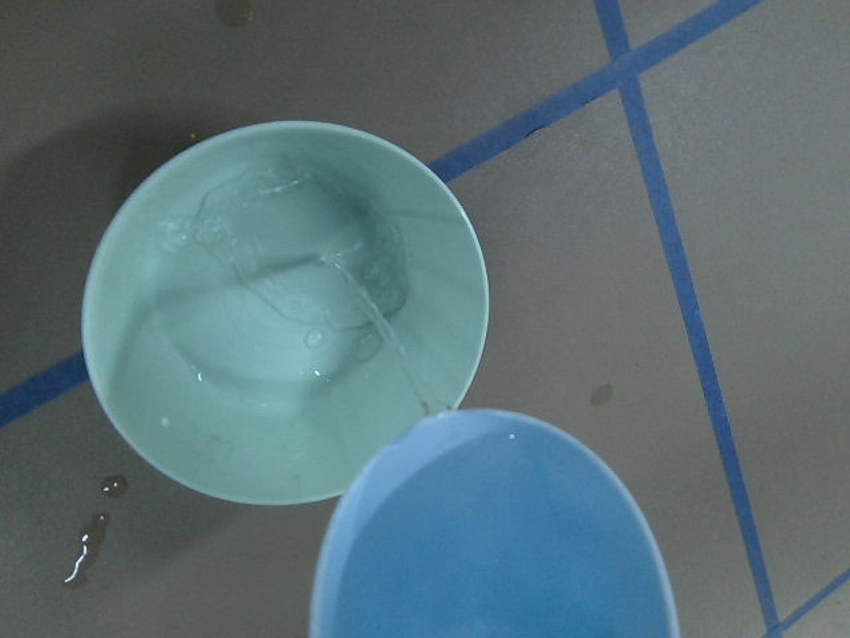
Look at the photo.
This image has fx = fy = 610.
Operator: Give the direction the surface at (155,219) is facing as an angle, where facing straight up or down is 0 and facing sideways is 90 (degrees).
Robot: 72
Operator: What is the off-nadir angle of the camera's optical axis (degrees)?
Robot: 27
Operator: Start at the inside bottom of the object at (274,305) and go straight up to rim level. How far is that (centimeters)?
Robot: 4.2
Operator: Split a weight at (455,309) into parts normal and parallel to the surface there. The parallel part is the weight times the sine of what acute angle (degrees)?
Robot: 66
